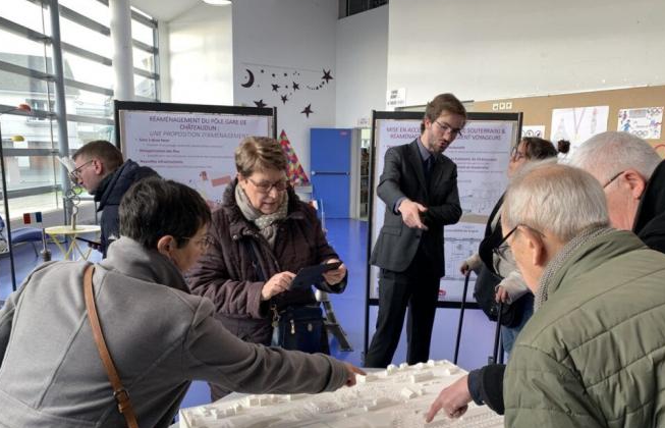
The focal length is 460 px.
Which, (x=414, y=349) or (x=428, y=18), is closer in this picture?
(x=414, y=349)

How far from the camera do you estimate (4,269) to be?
5378 millimetres

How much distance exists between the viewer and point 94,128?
8018 mm

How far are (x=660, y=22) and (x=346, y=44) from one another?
6.40m

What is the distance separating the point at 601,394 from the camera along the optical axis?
0.68 metres

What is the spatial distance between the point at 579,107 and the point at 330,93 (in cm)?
601

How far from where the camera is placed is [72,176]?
2725 mm

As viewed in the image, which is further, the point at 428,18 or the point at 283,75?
the point at 283,75

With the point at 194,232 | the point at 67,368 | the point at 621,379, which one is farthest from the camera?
the point at 194,232

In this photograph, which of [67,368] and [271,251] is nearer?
[67,368]

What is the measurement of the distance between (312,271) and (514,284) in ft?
3.48

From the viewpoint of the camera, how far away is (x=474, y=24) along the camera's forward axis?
209 inches

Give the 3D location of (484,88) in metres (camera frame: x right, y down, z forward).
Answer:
(1.74, -1.44, 5.25)

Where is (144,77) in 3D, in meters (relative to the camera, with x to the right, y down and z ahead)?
(-3.98, -2.87, 9.70)

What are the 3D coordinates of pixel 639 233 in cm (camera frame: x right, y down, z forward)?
(75, 5, 113)

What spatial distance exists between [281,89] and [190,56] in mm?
2058

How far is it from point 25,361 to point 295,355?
1.91 ft

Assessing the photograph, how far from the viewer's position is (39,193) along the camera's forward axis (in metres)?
6.69

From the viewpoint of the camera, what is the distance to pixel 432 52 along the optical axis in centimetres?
579

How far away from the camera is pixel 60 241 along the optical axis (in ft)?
22.6

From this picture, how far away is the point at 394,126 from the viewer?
10.1 feet

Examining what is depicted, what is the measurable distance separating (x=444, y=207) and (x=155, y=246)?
66.4 inches

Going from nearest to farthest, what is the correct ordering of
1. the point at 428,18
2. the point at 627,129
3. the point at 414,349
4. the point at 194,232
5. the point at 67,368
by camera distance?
the point at 67,368, the point at 194,232, the point at 414,349, the point at 627,129, the point at 428,18
